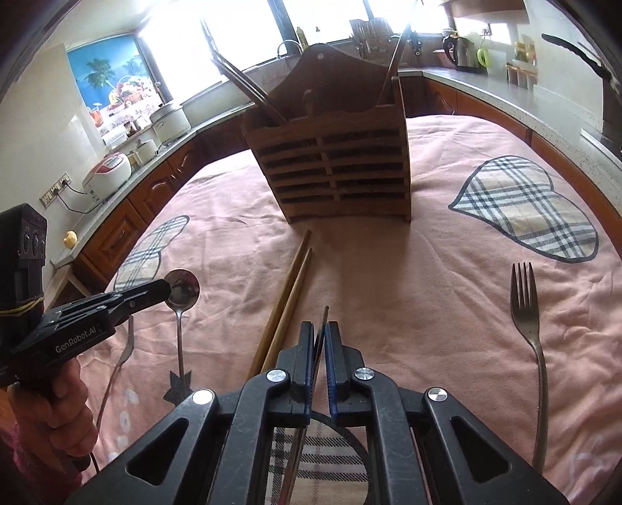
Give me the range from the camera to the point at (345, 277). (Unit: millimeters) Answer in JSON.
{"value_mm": 188}
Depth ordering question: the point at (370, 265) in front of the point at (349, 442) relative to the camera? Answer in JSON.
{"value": false}
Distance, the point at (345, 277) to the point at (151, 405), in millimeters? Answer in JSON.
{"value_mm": 211}
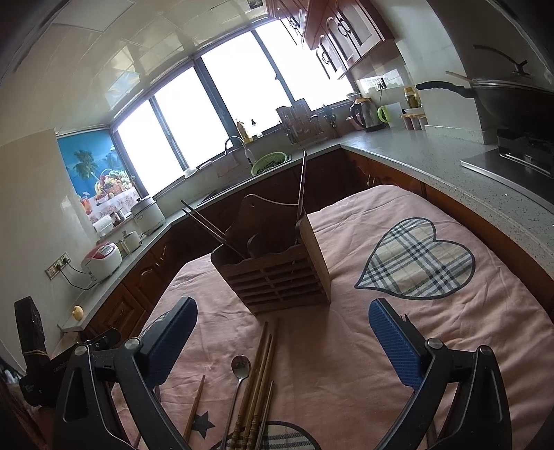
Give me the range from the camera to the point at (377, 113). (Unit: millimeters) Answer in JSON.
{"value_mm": 1096}
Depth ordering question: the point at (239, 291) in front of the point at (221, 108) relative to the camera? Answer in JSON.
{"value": true}
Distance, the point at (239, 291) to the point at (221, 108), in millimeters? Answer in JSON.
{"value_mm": 1924}
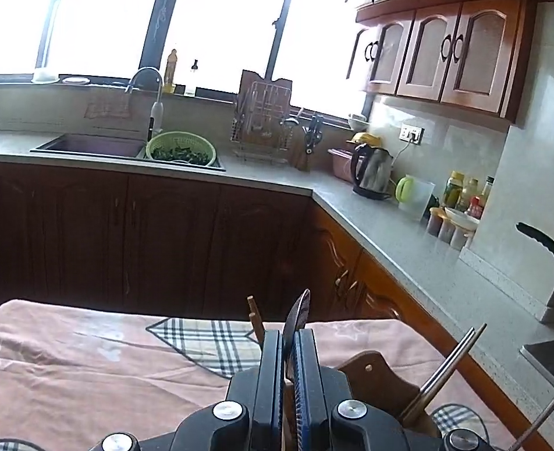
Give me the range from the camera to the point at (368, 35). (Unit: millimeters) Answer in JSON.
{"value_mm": 1733}
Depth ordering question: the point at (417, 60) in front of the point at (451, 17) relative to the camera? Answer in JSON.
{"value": false}
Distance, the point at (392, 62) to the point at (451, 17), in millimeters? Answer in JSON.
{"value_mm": 428}
